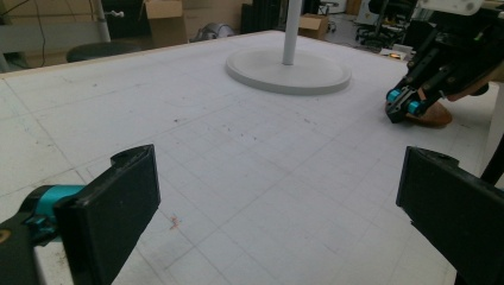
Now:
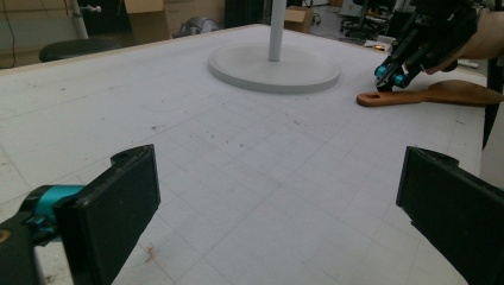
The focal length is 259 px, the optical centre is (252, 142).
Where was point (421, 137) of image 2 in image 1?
[425, 137]
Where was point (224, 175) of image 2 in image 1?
[238, 162]
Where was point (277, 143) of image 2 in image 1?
[288, 137]
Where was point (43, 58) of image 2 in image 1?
[69, 59]
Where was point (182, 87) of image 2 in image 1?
[201, 86]
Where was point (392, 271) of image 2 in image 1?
[387, 249]
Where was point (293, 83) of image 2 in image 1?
[304, 85]
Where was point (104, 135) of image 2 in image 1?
[132, 125]
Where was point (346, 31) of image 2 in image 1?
[361, 39]
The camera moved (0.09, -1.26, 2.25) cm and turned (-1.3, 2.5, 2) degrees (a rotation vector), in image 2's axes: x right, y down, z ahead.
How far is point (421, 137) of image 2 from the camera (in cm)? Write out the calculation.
In image 1: (425, 137)
Lens distortion: small
With the camera's turn undone = (425, 137) rotated by (1.3, -2.5, -2) degrees = (409, 126)
Shift in x = 409 − 421 = -12 px
Pixels from centre = 409 − 252 = 157 px
Depth = (focal length × move right − pixels from centre × move ahead) / shift = (259 × 0.09 − 157 × 2.25) / (-12) = (23.31 − 353.25) / (-12) = -329.94 / (-12) = 27.5 cm
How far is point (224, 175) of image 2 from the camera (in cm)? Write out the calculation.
In image 1: (238, 162)
Lens distortion: small
With the camera's turn undone = (238, 162) rotated by (1.3, -2.5, -2) degrees = (227, 157)
Shift in y = 157 − 175 = -18 px
Pixels from centre = 157 − 142 = 15 px
Depth = (focal length × move down − pixels from centre × move ahead) / shift = (259 × (-1.26) − 15 × 2.25) / (-18) = (-326.34 − 33.75) / (-18) = -360.09 / (-18) = 20.0 cm
